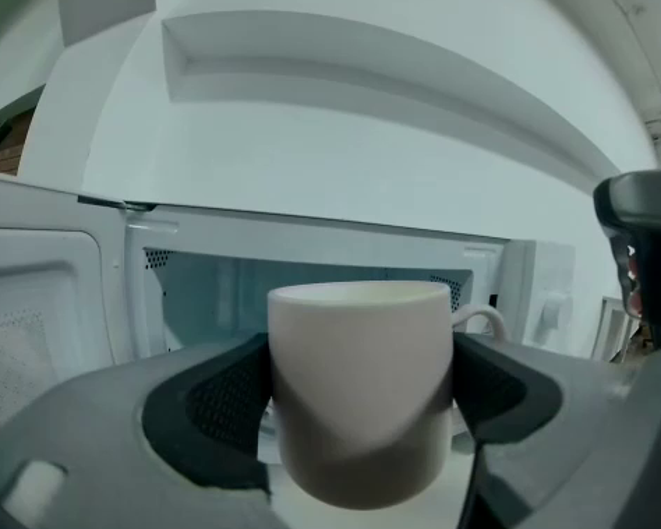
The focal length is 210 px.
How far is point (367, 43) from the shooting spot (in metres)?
0.331

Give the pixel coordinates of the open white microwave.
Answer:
(328, 264)

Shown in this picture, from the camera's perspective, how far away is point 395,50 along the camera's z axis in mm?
336

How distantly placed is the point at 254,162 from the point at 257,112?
0.134 meters

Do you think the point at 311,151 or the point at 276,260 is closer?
the point at 276,260

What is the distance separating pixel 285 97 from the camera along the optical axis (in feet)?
1.421

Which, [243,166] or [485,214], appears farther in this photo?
[485,214]

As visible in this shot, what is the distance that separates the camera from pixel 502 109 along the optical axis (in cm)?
42.5

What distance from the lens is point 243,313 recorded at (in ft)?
1.355

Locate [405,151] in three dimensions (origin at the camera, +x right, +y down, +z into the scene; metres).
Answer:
(0.189, -0.294, 0.472)

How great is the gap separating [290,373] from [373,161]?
1.670 feet

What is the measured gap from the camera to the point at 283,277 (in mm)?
415

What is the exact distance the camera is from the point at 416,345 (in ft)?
0.203

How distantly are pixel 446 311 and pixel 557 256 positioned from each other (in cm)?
19.7

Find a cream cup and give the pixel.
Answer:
(361, 390)

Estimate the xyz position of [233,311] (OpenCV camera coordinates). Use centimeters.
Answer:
(-18.1, 9.0, 38.8)

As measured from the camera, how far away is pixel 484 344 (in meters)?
0.064

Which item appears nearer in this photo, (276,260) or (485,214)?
(276,260)

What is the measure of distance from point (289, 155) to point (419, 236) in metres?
0.417
